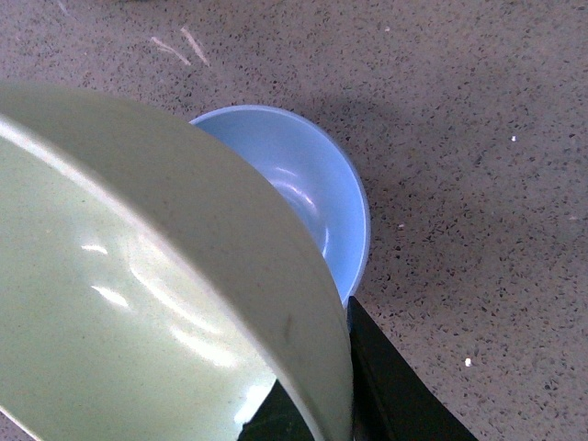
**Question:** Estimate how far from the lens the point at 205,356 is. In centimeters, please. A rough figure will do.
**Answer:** 14 centimeters.

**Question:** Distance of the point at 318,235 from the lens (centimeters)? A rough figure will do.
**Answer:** 23 centimeters.

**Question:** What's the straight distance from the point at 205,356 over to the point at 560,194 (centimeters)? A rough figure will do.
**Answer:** 21 centimeters.

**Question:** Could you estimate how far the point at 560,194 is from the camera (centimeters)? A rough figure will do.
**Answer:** 21 centimeters.

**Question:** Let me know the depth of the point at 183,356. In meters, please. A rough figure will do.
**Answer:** 0.14 meters.

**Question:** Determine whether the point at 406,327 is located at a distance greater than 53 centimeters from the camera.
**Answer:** No.

